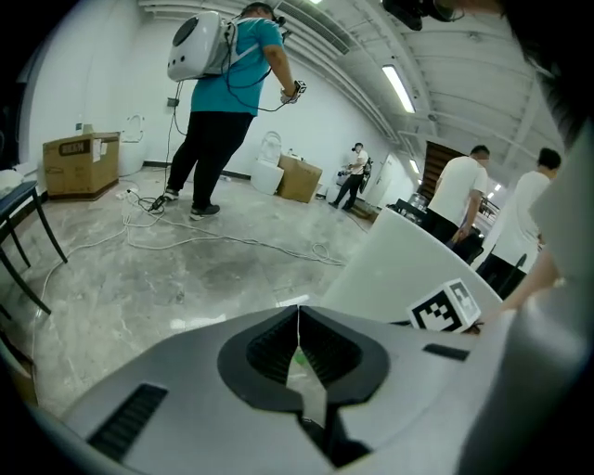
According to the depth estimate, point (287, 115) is 6.9 feet from the camera.
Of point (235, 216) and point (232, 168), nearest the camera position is point (235, 216).
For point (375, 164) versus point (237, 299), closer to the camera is point (237, 299).
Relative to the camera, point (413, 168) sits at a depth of 15.1 feet.
